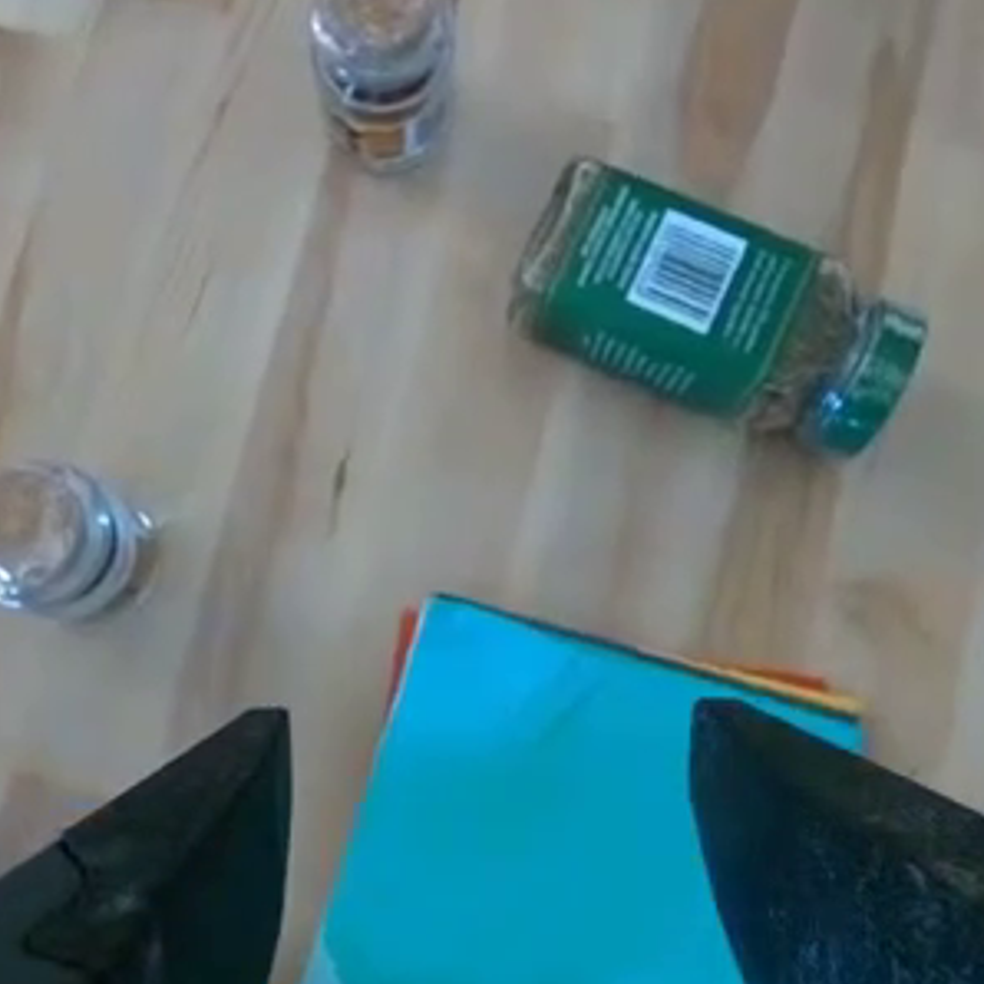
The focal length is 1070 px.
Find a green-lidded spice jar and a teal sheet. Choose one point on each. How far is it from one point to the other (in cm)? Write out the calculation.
Green-lidded spice jar: at (671, 292), depth ~ 28.6 cm
Teal sheet: at (523, 959), depth ~ 29.2 cm
Gap across the image ~ 18.5 cm
Depth gap = 29.2 - 28.6 = 0.6 cm
Distance = sqrt(gap across the image**2 + depth gap**2) = sqrt(18.5**2 + 0.6**2) = 18.5 cm
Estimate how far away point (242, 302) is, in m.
0.34
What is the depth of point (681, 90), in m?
0.34
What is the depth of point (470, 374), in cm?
33.1
